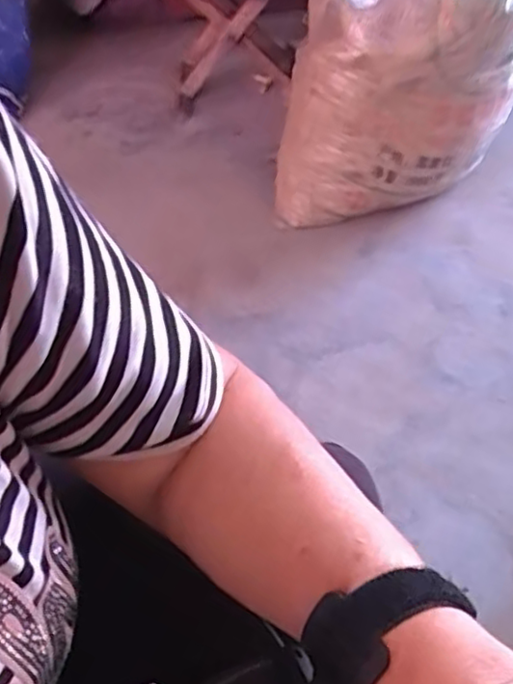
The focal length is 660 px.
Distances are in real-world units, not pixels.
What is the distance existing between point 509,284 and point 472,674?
1006 mm

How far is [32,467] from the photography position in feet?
0.906

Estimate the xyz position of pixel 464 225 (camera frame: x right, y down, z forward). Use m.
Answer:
(0.387, -0.213, 1.232)

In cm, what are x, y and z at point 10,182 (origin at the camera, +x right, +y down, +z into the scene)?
(-7.7, -4.9, 21.9)

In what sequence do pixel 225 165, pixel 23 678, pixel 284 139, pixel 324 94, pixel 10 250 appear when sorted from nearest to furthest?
pixel 10 250 < pixel 23 678 < pixel 324 94 < pixel 284 139 < pixel 225 165

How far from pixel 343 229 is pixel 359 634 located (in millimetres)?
1004

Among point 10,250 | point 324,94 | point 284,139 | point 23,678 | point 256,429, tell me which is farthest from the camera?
point 284,139

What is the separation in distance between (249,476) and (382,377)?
745mm

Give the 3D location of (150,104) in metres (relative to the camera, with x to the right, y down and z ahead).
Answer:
(-0.234, -0.528, 1.564)

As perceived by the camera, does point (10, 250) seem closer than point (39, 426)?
Yes

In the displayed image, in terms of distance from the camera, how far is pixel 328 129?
1.108 meters

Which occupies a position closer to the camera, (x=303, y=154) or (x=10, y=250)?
(x=10, y=250)

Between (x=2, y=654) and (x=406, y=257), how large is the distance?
1.016 meters

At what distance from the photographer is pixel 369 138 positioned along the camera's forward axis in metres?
1.107

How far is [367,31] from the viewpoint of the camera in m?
0.989

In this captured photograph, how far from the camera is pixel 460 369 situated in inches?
39.07

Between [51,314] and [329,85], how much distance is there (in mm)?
942

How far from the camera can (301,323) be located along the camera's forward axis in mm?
1147

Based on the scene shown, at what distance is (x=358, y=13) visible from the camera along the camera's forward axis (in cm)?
98.5

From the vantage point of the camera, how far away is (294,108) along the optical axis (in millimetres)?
1155

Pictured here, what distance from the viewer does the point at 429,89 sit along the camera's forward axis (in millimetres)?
1053

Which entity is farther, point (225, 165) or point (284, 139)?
point (225, 165)

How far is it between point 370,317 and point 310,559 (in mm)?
843
